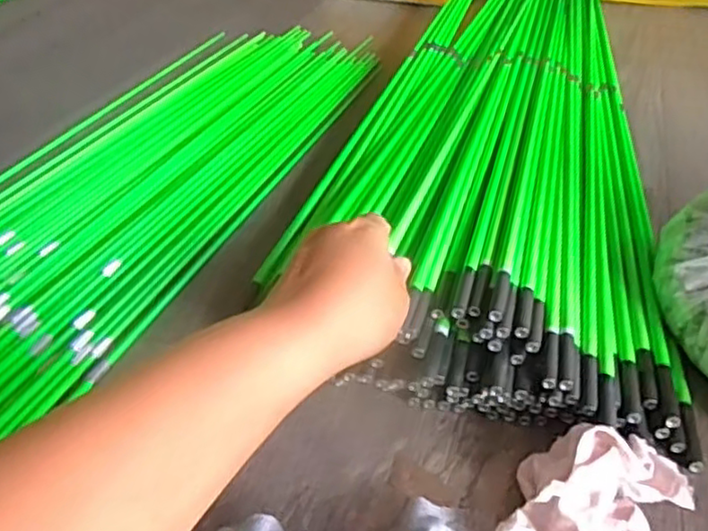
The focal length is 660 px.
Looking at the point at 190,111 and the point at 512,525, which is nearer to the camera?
the point at 512,525

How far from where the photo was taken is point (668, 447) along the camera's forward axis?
0.37 metres

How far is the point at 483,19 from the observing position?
0.77 metres

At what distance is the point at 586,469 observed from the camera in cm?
33.1

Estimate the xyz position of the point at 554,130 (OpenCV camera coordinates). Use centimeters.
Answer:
(17.8, -12.0, 57.3)

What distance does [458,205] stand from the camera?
480mm

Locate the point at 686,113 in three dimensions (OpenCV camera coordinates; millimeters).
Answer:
(340, -156, 658)

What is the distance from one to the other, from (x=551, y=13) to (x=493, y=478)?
647mm

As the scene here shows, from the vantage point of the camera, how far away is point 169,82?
0.77 meters

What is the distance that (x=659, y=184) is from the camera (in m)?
0.57

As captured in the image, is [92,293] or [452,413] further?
[92,293]

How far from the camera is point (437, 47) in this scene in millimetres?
718

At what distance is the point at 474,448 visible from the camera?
1.242 feet

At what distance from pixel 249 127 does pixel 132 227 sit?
0.18 m

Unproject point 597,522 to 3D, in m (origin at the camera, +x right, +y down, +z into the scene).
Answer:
(0.116, 0.121, 0.318)

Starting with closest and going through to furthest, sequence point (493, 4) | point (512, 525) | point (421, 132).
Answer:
point (512, 525)
point (421, 132)
point (493, 4)

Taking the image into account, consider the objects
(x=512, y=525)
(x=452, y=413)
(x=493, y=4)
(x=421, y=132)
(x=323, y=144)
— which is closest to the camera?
(x=512, y=525)

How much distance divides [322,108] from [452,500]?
1.530 ft

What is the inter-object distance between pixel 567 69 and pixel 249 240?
1.281 feet

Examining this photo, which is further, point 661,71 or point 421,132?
point 661,71

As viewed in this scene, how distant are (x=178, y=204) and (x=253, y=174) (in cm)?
7.6

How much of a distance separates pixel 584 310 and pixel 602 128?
0.26 m

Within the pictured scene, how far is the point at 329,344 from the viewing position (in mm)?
287
